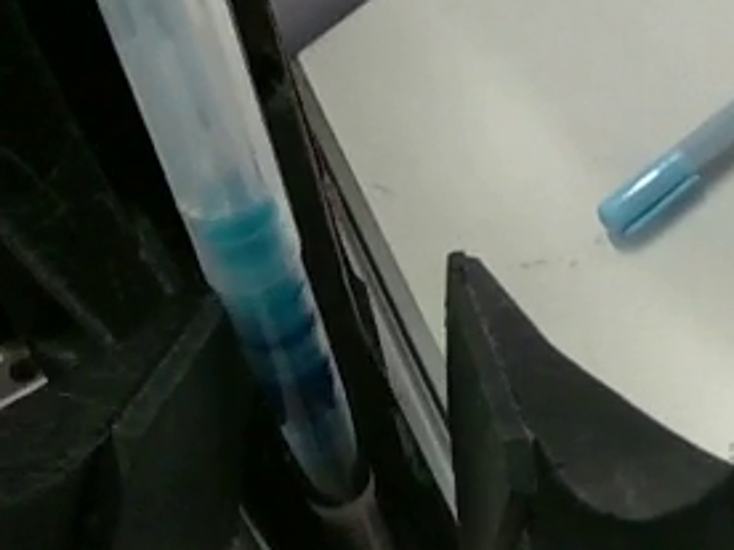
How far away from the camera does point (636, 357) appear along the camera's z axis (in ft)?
1.405

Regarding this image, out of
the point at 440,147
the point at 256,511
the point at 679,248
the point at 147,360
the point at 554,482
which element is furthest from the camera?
the point at 440,147

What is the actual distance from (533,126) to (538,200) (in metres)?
0.048

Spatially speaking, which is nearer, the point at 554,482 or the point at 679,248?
the point at 554,482

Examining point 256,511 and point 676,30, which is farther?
point 676,30

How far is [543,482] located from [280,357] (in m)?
0.055

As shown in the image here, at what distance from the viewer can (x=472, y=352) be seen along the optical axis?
0.364 feet

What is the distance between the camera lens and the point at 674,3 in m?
0.515

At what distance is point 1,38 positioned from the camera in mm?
145

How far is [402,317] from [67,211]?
36.5 centimetres

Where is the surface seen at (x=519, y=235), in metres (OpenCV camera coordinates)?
(0.072, -0.019, 0.494)

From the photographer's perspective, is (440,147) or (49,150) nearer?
(49,150)

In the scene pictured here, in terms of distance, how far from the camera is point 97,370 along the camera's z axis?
0.334ft

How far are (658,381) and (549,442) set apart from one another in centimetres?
35.1

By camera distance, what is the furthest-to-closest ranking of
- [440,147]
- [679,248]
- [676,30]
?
1. [440,147]
2. [676,30]
3. [679,248]

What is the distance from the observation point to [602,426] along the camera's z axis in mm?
88

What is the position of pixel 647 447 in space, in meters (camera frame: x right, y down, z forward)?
(0.022, 0.013, 0.083)

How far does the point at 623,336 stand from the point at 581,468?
37.1 cm

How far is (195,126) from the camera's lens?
105mm

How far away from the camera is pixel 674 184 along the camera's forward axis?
0.444m

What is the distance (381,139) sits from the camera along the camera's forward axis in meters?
0.584

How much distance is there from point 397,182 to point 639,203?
0.152 meters

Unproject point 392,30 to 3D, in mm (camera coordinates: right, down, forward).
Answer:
(15, -151, 630)
